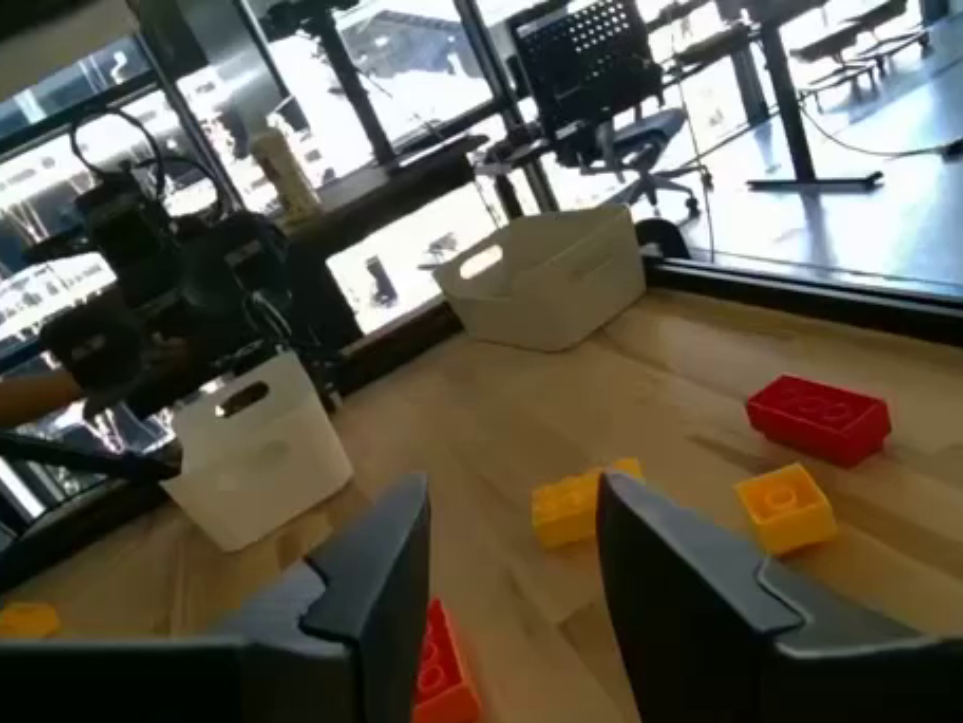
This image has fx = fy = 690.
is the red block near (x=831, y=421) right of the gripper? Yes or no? Yes
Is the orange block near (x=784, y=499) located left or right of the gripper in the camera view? Right
